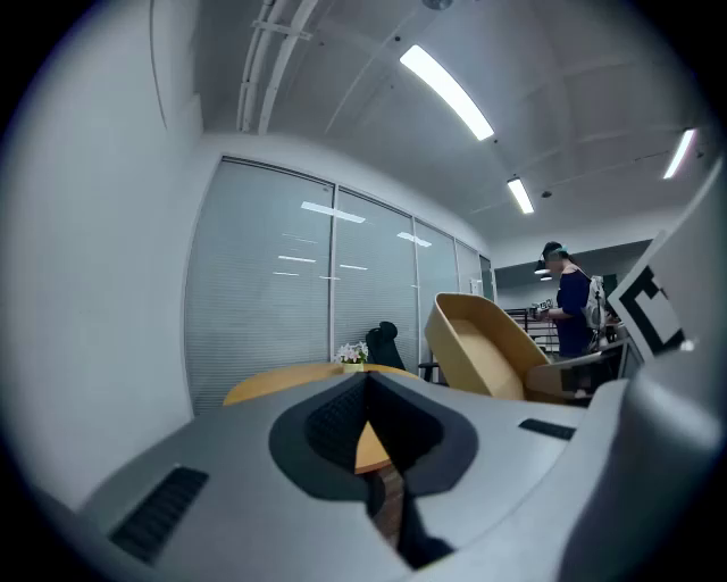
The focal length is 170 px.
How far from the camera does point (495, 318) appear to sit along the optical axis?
0.676ft

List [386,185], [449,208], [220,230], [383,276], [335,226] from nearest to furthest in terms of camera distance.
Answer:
[220,230]
[335,226]
[383,276]
[386,185]
[449,208]

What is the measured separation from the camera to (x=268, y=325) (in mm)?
1102

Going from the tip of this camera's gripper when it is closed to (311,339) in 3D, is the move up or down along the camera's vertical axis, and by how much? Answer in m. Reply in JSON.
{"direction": "down", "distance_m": 0.315}

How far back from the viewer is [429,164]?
7.097 feet

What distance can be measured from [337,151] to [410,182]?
3.742ft

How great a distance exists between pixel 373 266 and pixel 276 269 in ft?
2.86

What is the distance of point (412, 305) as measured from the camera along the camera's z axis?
1899 mm

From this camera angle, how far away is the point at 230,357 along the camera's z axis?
931mm

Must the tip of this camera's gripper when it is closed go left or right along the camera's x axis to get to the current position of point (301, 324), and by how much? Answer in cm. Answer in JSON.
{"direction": "left", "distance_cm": 48.6}

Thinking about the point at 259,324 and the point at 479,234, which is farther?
the point at 479,234

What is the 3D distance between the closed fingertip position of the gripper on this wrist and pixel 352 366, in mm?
940

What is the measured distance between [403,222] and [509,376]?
2.06 metres

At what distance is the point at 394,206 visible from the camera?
1.88 metres

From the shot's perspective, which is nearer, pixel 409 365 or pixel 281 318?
pixel 281 318

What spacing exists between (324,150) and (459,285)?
2.64 m

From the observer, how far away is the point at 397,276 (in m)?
1.81

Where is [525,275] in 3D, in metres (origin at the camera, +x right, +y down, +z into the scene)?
(3.903, -0.390, 3.282)

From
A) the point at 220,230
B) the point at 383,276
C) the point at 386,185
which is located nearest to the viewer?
the point at 220,230

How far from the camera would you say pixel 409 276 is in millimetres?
1913

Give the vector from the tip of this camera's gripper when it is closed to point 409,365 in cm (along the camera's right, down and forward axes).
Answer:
(48.3, 76.9, 167.9)

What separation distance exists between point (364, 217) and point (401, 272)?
704 millimetres

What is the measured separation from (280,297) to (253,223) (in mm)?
590

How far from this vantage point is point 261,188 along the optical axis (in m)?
1.13

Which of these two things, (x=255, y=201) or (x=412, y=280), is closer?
(x=255, y=201)

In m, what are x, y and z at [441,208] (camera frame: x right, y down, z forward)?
(1.265, -1.385, 2.559)

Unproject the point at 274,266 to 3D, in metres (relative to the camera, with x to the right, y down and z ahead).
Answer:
(-0.664, -0.183, 1.160)
